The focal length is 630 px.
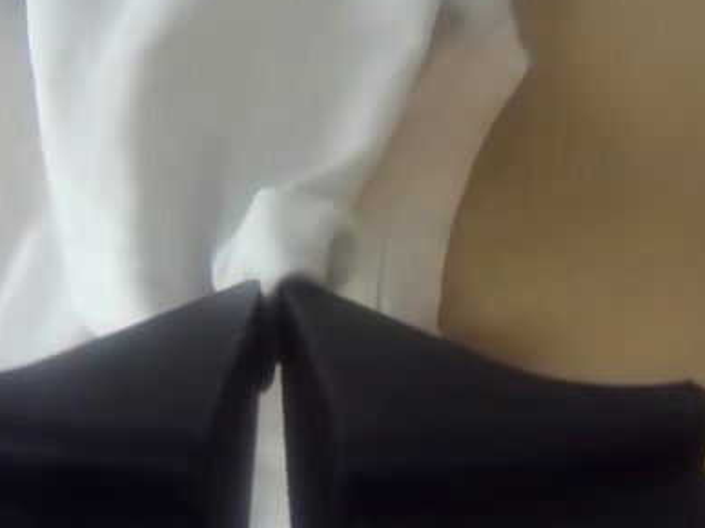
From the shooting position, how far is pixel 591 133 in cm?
22.8

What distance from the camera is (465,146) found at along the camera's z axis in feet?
0.704

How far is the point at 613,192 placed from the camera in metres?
0.224

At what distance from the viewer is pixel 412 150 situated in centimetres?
20.6

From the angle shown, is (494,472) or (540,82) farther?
(540,82)

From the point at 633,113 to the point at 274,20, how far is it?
0.147m

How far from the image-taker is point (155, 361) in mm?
64

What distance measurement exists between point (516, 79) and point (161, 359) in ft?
0.634

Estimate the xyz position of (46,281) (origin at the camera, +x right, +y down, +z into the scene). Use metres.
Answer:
(-0.108, 0.010, 0.205)

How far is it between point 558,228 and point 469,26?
81 millimetres

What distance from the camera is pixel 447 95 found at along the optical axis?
0.211m

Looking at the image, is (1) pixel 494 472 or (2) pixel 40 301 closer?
(1) pixel 494 472

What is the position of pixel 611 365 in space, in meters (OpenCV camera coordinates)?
(0.094, 0.040, 0.214)

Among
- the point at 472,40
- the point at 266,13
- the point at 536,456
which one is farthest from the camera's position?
the point at 472,40

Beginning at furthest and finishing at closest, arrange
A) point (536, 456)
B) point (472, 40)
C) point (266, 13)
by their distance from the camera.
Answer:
point (472, 40) > point (266, 13) > point (536, 456)

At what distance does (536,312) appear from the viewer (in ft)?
0.710

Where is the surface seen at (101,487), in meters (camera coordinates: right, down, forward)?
(-0.017, 0.016, 0.040)

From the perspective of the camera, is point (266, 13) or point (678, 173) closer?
point (266, 13)

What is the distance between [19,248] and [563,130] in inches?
8.23

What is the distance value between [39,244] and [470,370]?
7.55 inches

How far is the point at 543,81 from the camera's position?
230 mm

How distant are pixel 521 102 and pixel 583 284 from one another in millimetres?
72

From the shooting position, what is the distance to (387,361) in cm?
6.5
